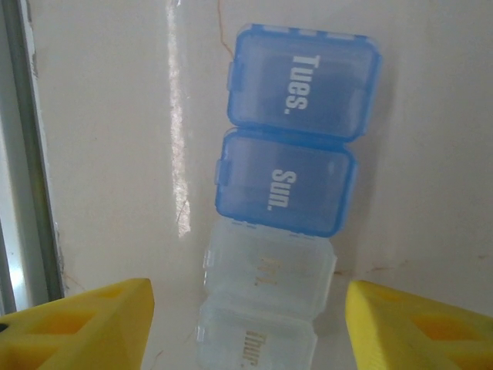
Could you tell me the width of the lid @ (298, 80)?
2.7cm
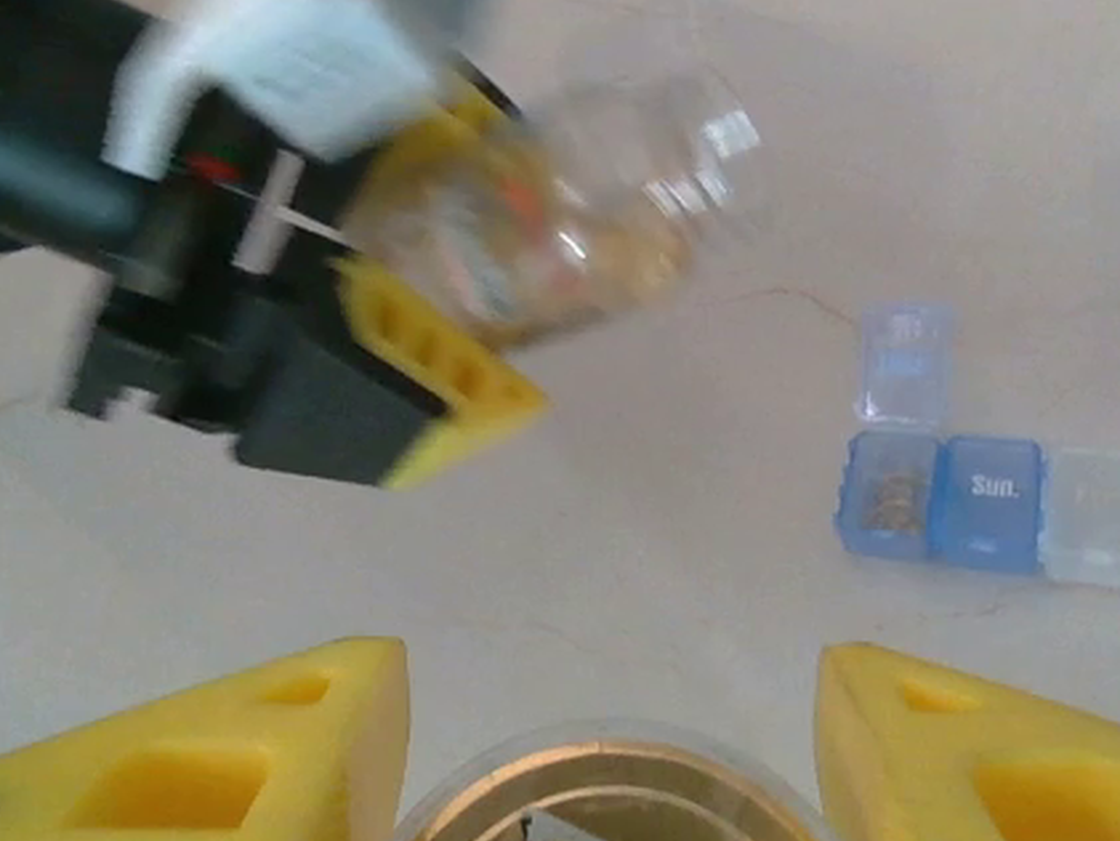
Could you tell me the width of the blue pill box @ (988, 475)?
2.8cm
